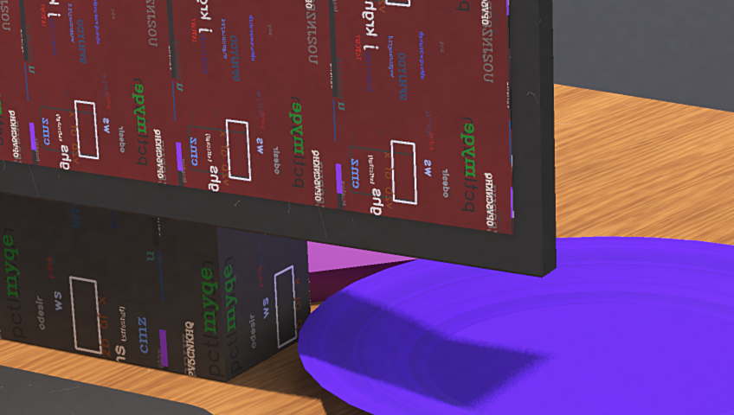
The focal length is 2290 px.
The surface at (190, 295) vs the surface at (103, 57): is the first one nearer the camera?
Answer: no
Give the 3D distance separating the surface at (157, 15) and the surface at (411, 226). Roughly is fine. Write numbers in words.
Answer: ten centimetres
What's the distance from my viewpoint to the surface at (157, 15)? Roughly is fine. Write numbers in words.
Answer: sixty-eight centimetres
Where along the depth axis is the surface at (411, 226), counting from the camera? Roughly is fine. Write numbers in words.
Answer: sixty-six centimetres
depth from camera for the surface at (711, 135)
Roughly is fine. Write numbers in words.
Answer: one hundred twenty centimetres
